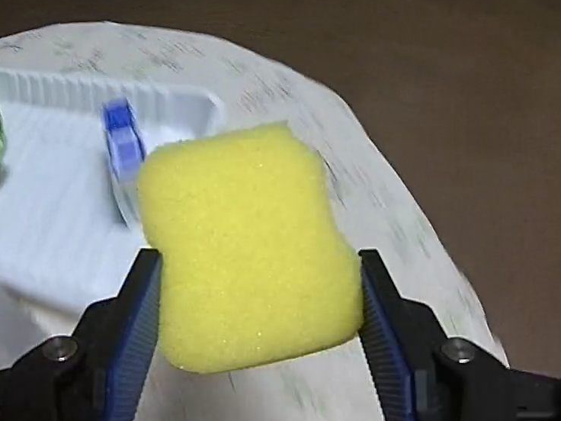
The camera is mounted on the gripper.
> If this photo were mirrored side-to-side, on which side of centre would the tray at (58,216) be: left or right?
Right
> Does moving the tray at (58,216) to the image centre require decreasing its x-coordinate?
No
